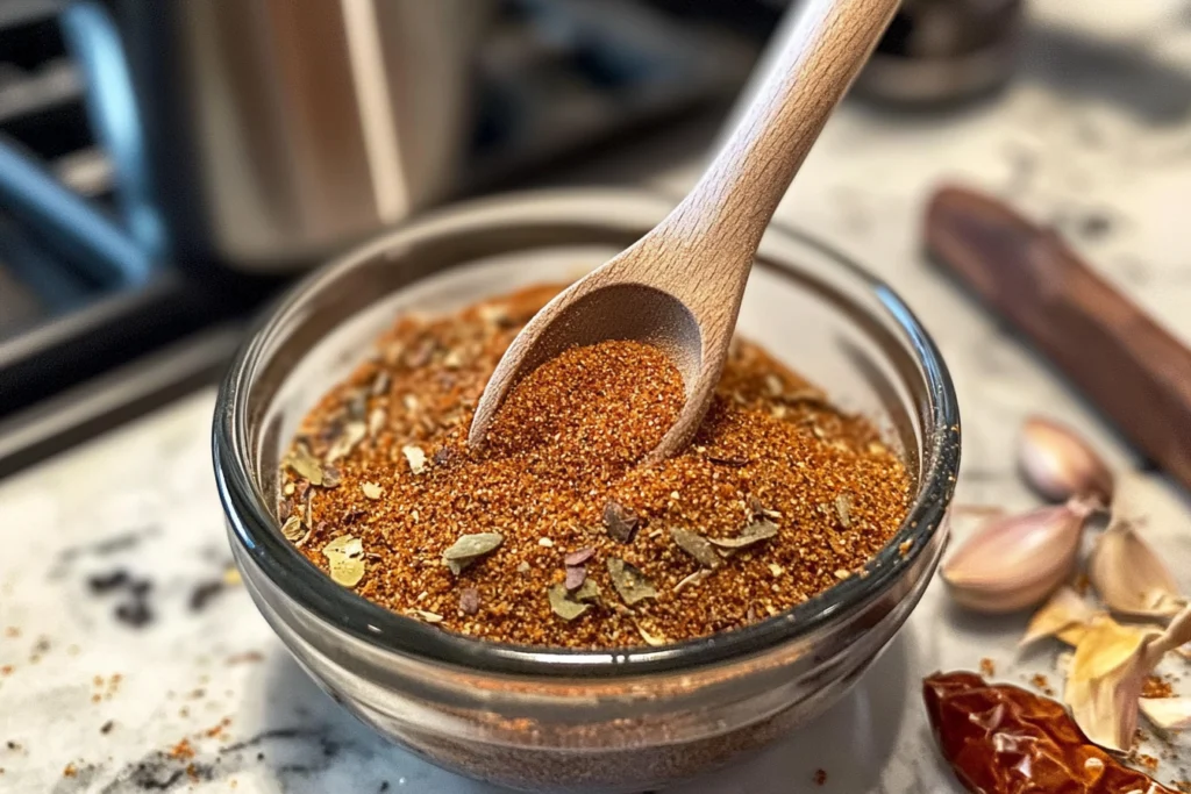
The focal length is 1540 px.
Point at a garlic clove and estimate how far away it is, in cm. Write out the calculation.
Position in the image: (1018, 558)
Endpoints: (951, 595), (1093, 508)
Size in the image = √((1093 - 951)² + (595 - 508)²) = 167 px
Real size ≈ 2.8 cm
Depth = focal length × real size / size in the image = 1540 × 2.8 / 167 = 25.8 cm
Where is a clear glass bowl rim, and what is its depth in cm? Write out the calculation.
Position in the image: (546, 658)
Endpoints: (218, 480), (950, 492)
Size in the image = √((950 - 218)² + (492 - 480)²) = 732 px
Real size ≈ 10.0 cm
Depth = focal length × real size / size in the image = 1540 × 10.0 / 732 = 21.0 cm
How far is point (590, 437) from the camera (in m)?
0.237
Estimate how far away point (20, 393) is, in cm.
29.8
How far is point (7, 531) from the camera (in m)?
0.278
